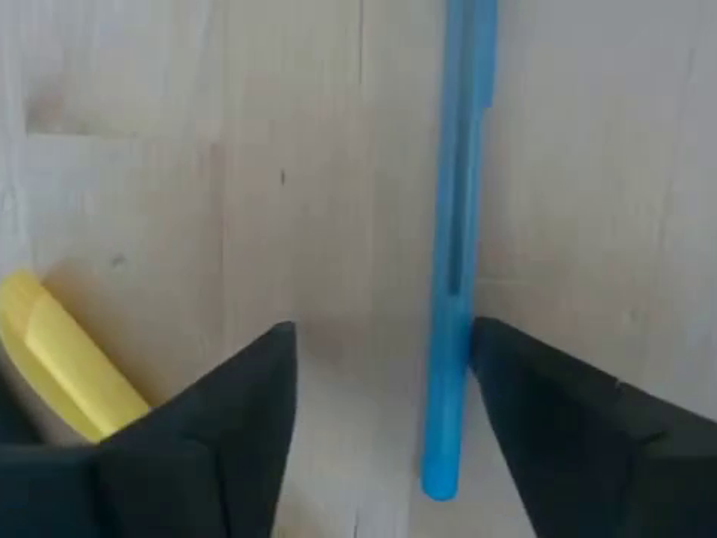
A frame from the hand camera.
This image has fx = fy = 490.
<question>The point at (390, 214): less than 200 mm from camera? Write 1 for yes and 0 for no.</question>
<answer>1</answer>
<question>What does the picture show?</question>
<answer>Dark gripper fingers are around the end of a slim blue object on a pale wooden surface, with a yellow object partly visible at the left.</answer>
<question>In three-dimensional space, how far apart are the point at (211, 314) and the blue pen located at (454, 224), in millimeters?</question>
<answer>The distance from the point at (211, 314) to the blue pen located at (454, 224) is 52 mm.</answer>
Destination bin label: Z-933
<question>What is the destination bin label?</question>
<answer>Z-933</answer>
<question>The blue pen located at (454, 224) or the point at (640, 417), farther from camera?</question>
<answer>Looking at the blue pen located at (454, 224) and the point at (640, 417), the one further back is the blue pen located at (454, 224).</answer>
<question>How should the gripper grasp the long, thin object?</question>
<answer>Close gently across its narrow width.</answer>
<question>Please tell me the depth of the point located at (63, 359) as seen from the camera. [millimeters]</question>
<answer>Measured from the camera, the point located at (63, 359) is 97 mm away.</answer>
